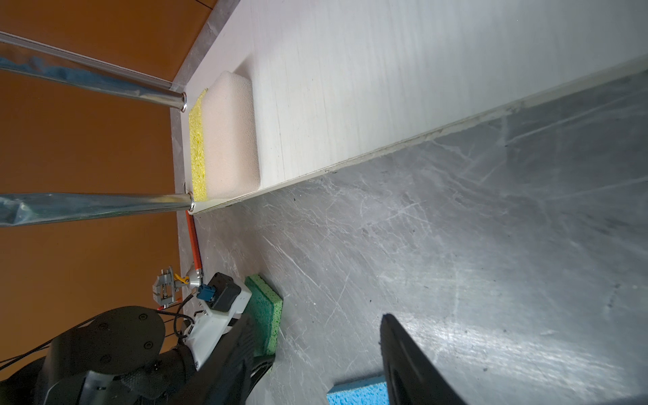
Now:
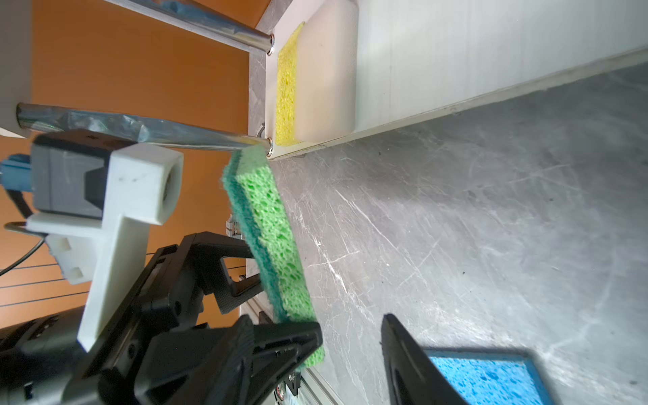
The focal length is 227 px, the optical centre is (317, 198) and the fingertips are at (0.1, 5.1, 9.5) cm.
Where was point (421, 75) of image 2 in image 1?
[301, 143]
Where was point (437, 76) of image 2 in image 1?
[312, 145]
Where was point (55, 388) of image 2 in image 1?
out of view
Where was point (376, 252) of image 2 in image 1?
[304, 293]
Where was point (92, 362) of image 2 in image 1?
out of view
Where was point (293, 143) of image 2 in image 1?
[210, 199]
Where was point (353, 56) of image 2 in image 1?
[251, 122]
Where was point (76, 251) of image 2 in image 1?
out of view
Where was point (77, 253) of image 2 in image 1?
out of view
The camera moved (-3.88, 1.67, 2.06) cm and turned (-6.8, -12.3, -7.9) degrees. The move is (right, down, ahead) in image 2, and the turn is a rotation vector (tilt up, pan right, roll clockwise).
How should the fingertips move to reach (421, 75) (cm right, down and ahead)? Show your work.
In image 1: (301, 143)
Lens distortion: small
Without the rotation = (301, 143) rotated by (6.8, 12.3, 7.9) degrees = (360, 114)
Parallax in x = 360 - 421 = -61 px
Pixels from centre = 360 - 317 = 43 px
Depth = (focal length * move right - pixels from centre * move ahead) / parallax = (227 * (-3.88) - 43 * 2.06) / (-61) = (-880.76 - 88.58) / (-61) = -969.34 / (-61) = 15.9 cm
Right of the camera ≈ 7.3 cm
Down from the camera ≈ -8.0 cm
From the fingertips = (right, down, depth) - fingertips = (7.3, -8.0, 15.9) - (0.1, 5.1, 9.5) = (7.2, -13.1, 6.4) cm
Between the fingers? no
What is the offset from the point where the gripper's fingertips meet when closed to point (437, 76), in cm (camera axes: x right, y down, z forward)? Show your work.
In image 1: (312, 145)
Lens distortion: small
Without the rotation = (312, 145) rotated by (6.8, 12.3, 7.9) degrees = (372, 117)
Parallax in x = 372 - 437 = -65 px
Pixels from centre = 372 - 317 = 55 px
Depth = (focal length * move right - pixels from centre * move ahead) / parallax = (227 * (-3.88) - 55 * 2.06) / (-65) = (-880.76 - 113.3) / (-65) = -994.06 / (-65) = 15.3 cm
Right of the camera ≈ 8.1 cm
Down from the camera ≈ -7.6 cm
From the fingertips = (right, down, depth) - fingertips = (8.1, -7.6, 15.3) - (0.1, 5.1, 9.5) = (8.0, -12.7, 5.8) cm
Between the fingers? no
